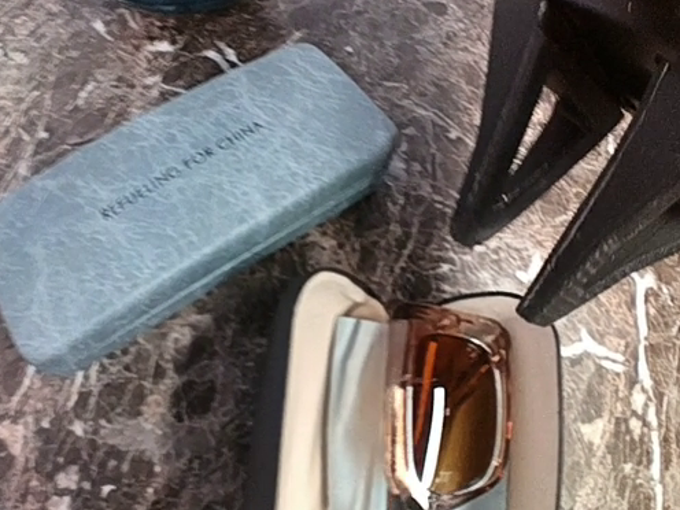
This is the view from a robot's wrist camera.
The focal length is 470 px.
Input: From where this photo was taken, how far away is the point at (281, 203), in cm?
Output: 15.7 centimeters
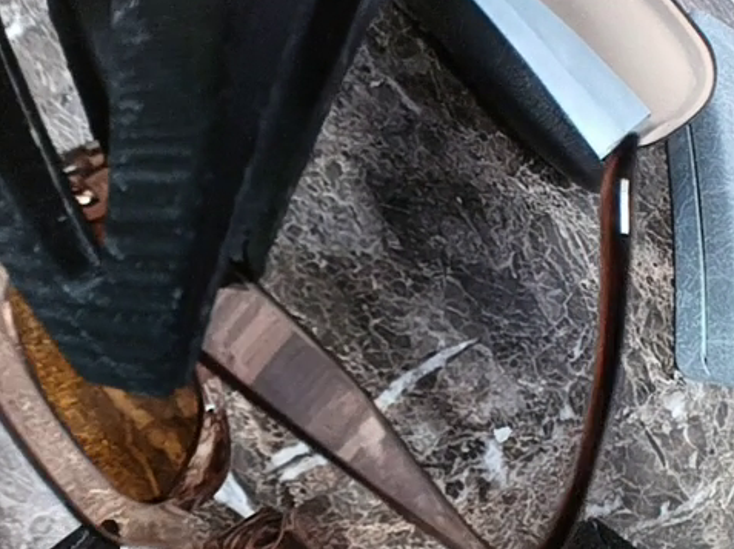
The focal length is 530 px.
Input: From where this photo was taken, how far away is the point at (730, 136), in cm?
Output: 16.5 centimeters
